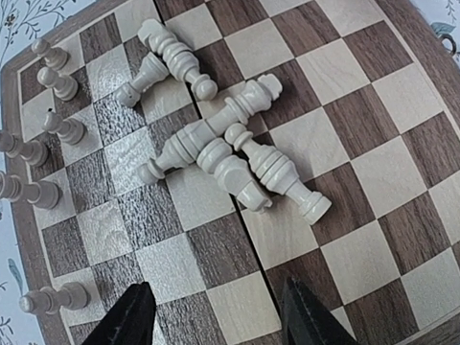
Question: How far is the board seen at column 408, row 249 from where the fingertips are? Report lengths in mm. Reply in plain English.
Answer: 95 millimetres in a straight line.

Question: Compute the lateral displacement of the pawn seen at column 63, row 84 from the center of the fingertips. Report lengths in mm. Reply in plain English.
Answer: It comes to 93 millimetres left.

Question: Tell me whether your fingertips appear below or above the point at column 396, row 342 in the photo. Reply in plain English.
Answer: The fingertips appear above the point at column 396, row 342 in the photo.

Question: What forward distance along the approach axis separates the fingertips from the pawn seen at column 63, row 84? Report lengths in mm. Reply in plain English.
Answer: Around 121 millimetres forward.

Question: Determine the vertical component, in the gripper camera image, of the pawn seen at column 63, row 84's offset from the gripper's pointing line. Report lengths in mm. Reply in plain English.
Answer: Approximately 32 millimetres up.

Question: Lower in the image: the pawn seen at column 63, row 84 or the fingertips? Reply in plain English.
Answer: In the image, the fingertips appear lower than the pawn seen at column 63, row 84.

